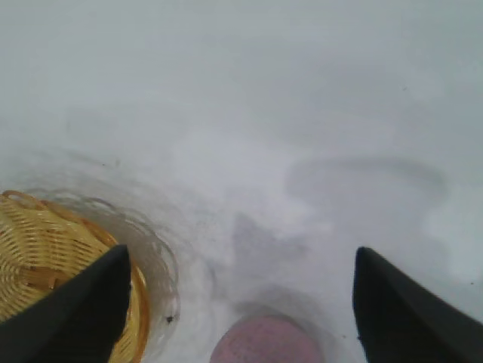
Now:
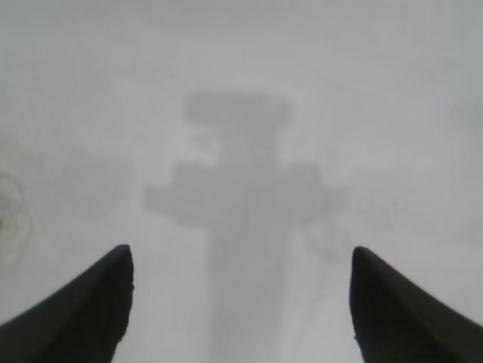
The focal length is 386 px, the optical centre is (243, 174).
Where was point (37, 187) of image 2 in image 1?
[224, 299]
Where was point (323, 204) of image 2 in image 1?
out of view
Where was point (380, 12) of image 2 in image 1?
out of view
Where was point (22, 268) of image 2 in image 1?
out of view
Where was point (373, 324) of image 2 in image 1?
on the gripper
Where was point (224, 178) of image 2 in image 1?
out of view
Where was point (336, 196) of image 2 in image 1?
out of view
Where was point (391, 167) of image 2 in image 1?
out of view
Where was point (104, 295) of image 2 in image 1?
on the gripper
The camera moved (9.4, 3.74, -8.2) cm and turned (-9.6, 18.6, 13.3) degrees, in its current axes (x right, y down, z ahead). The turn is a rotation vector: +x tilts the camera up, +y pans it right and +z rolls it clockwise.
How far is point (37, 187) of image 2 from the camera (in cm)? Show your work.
Same point in image 1: (224, 299)
Lens distortion: small
With the camera's turn undone = (224, 299) rotated by (9.6, -18.6, -13.3) degrees = (120, 252)
Disparity in x = 120 - 37 = 83 px
Pixels from centre = 120 - 243 = -123 px
Depth = (focal length * move right - pixels from centre * move ahead) / disparity = (386 * 9.4 - (-123) * (-8.2)) / 83 = (3628.4 - 1008.6) / 83 = 2619.8 / 83 = 31.6 cm
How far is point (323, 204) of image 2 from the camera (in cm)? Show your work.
Same point in image 1: out of view, so can't triangulate
Depth by eye ≈ 34.4 cm
